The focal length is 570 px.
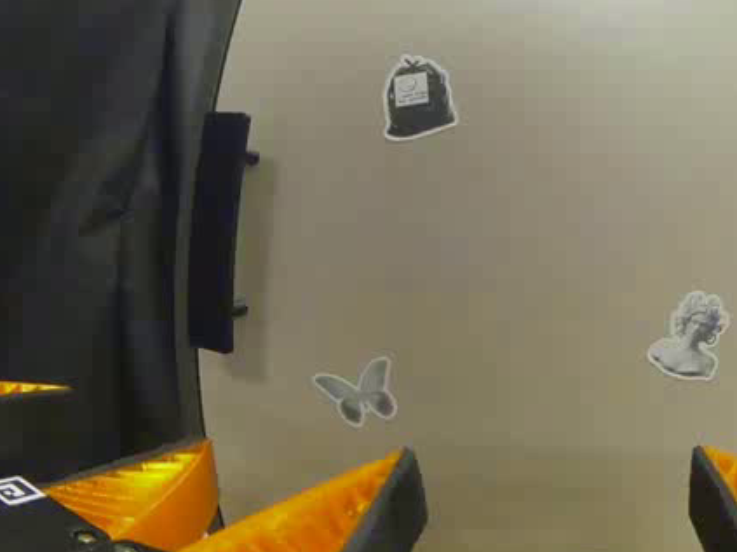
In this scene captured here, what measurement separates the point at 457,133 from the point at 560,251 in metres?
0.092

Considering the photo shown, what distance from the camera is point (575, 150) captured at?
0.267 metres

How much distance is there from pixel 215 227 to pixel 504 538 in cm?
27.2

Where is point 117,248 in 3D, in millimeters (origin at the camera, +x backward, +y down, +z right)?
(-1054, -44, -520)

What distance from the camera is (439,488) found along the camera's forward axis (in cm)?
32.1

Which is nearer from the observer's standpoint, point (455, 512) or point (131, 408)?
point (455, 512)

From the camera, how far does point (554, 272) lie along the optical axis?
0.279 meters

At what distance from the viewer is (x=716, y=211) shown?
0.789 feet

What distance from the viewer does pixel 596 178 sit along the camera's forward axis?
0.264 m

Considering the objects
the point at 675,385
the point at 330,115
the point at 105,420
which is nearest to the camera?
the point at 675,385

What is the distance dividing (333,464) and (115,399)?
83.6 centimetres

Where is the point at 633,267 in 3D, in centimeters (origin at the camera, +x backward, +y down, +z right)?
(-26.2, -0.3, 13.5)

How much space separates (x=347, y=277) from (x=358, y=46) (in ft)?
0.506

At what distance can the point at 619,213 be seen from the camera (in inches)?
10.31

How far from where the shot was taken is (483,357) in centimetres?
30.0

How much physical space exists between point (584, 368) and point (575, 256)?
0.069 meters

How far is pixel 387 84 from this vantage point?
30.3cm

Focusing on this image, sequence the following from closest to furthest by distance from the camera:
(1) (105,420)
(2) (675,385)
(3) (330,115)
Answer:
(2) (675,385) → (3) (330,115) → (1) (105,420)

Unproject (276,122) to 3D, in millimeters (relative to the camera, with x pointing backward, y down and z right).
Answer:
(-331, -103, -61)

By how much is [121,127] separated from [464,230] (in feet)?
3.343

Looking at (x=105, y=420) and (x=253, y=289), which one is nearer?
(x=253, y=289)

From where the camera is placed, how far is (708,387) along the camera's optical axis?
0.829 feet
